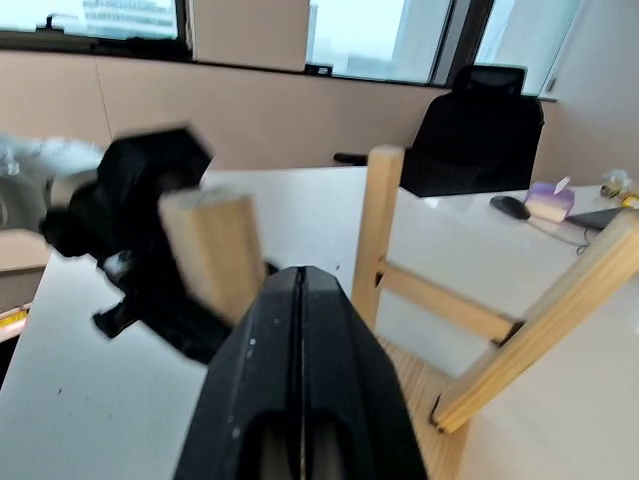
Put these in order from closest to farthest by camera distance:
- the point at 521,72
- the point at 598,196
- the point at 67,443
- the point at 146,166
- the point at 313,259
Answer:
1. the point at 146,166
2. the point at 67,443
3. the point at 313,259
4. the point at 598,196
5. the point at 521,72

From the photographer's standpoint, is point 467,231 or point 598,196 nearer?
point 467,231

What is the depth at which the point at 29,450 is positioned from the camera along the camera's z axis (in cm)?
23.4

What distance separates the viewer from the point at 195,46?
3.684 ft

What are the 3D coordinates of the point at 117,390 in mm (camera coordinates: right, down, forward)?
(-182, 125, 285)

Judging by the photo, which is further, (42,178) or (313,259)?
(313,259)

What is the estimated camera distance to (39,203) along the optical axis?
0.205m

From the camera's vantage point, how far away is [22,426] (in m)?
0.247

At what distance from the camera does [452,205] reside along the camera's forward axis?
780 mm

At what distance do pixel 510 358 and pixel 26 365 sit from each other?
0.422 meters

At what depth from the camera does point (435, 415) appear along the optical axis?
0.891ft

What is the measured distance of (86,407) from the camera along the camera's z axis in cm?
26.9

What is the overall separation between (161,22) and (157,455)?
1434 mm

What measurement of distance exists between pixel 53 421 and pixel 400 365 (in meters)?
0.327

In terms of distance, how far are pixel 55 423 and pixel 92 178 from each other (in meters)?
0.216

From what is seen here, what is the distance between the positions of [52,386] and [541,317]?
1.311 feet

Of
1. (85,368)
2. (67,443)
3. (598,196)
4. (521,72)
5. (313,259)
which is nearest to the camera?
(67,443)

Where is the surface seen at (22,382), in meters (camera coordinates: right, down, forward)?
(-0.270, 0.117, 0.279)

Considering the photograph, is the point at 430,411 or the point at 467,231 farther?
the point at 467,231

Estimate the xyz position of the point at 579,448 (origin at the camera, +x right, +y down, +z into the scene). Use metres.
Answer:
(0.260, 0.184, 0.289)

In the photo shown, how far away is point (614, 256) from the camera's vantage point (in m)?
0.142

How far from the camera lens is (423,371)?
1.084 ft

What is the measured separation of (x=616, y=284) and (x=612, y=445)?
0.893 feet
